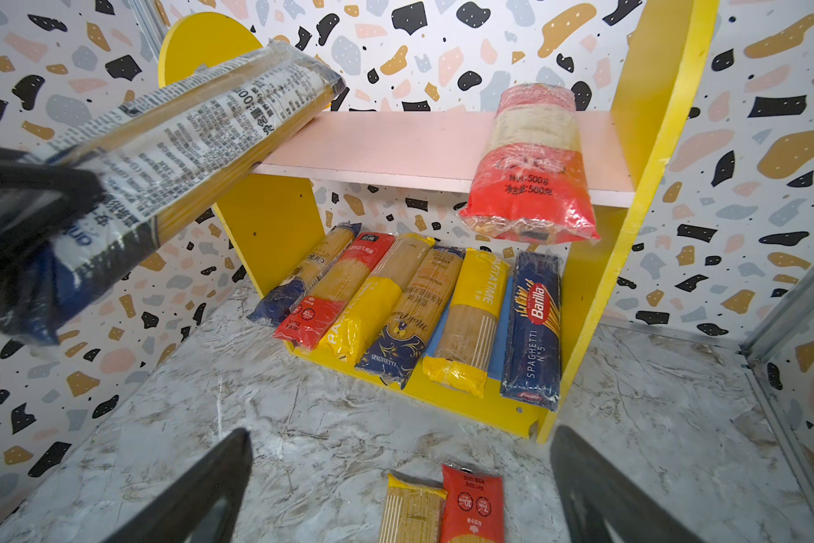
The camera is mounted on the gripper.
Suppose the yellow pack at (410,512) is moved to where the Barilla pack at (534,324) now sits. Which way does it go in the image, left or right?

right

Suppose the frame gets spun around a half turn. Would the yellow pack at (410,512) then be to the right or left of the Barilla pack at (534,324)?

right

